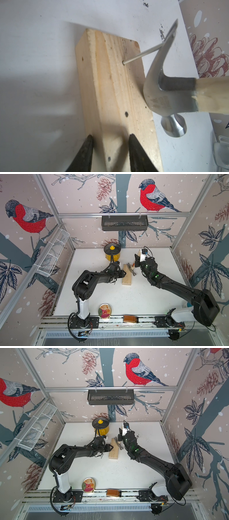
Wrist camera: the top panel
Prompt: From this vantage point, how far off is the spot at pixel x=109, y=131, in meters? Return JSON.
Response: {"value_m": 0.09}

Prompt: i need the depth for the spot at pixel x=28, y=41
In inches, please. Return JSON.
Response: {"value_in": 4}

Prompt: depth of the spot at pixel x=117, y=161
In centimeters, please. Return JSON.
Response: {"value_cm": 9}

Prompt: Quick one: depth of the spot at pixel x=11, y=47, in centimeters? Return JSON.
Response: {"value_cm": 8}

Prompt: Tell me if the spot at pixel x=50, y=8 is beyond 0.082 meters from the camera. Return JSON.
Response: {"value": true}

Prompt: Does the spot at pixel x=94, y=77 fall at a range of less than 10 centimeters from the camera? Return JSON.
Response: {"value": true}

